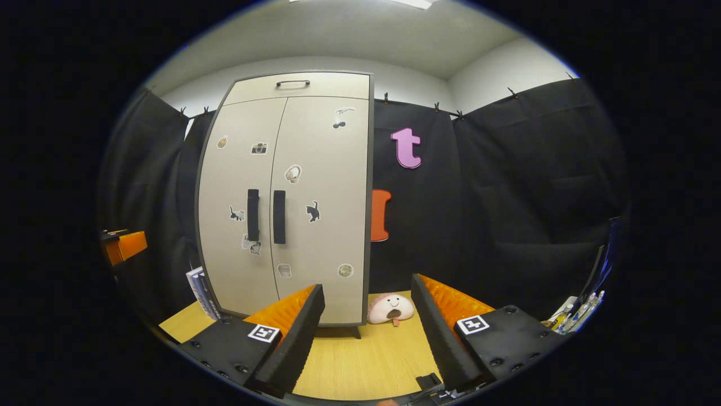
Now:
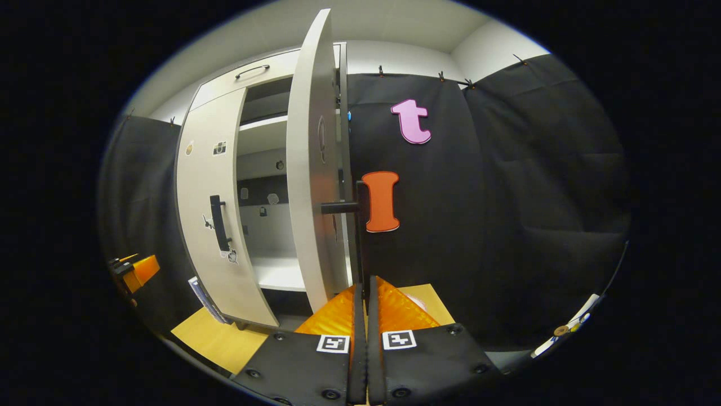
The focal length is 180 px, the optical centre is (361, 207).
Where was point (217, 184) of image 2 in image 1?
[252, 180]
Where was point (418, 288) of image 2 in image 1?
hidden
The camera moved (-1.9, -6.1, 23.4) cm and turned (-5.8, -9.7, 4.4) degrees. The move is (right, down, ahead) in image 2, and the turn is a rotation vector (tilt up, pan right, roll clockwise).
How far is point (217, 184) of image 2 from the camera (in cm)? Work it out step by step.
In image 1: (252, 180)
Lens distortion: too large to triangulate
Estimated depth ≈ 15.1 cm
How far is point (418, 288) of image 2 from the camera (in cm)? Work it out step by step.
In image 1: hidden, so can't triangulate
Estimated depth ≈ 38.2 cm
